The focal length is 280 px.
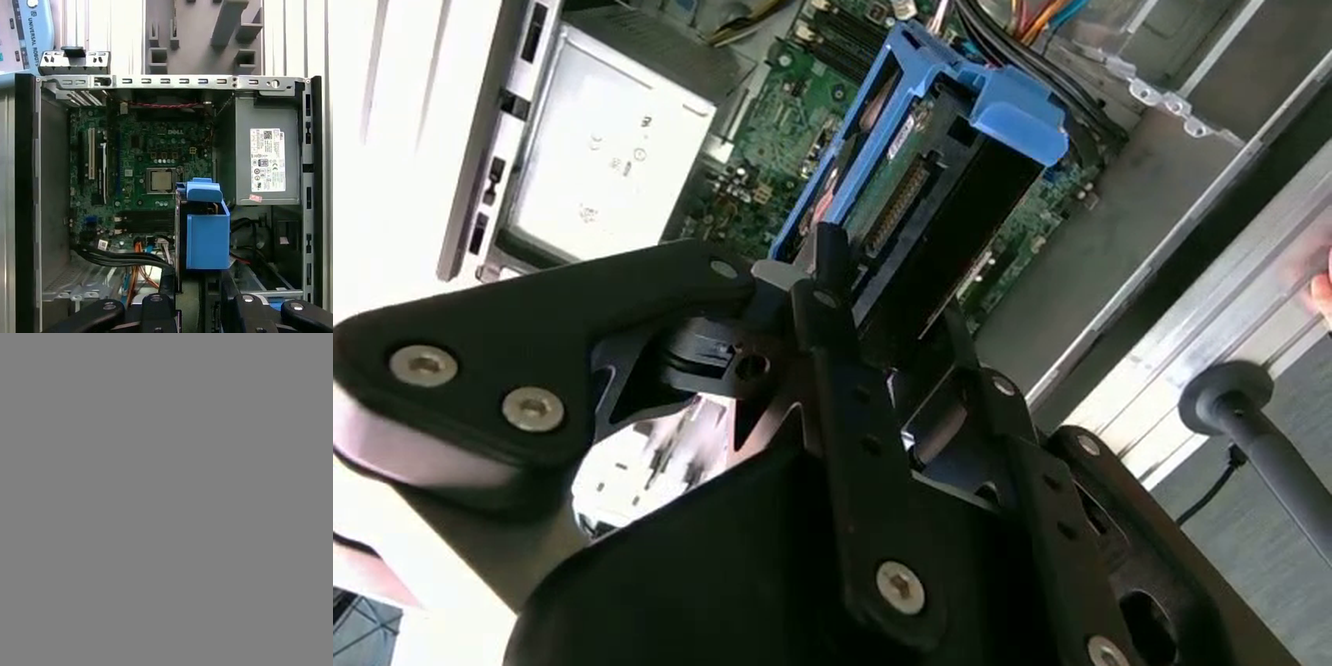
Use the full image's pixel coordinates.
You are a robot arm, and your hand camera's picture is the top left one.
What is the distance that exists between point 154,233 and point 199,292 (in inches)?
13.23

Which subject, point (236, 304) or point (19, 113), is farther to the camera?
point (19, 113)

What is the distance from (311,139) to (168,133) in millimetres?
230

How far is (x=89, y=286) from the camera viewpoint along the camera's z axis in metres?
0.365

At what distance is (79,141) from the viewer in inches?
18.42

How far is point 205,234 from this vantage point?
0.126 m

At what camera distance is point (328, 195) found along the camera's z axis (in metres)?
0.485

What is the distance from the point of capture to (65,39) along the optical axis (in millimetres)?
495

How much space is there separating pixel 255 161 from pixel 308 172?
6.4 centimetres

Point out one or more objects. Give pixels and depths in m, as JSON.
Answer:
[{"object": "disk", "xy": [207, 232], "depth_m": 0.126}, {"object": "motherboard", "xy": [143, 149], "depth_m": 0.473}, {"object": "power supply", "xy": [263, 159], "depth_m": 0.330}]

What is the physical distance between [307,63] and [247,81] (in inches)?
10.11

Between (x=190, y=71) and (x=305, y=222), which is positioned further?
(x=190, y=71)

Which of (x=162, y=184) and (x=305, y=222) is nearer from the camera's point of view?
(x=305, y=222)

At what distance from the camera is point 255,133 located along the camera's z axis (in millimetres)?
331

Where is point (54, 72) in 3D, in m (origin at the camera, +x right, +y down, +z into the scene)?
(-0.146, -0.123, 0.365)

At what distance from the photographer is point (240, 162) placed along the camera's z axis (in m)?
0.330

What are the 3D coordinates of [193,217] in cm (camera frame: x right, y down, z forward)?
(1.3, 2.4, 12.7)

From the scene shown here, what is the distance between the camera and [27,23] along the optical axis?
1.513ft
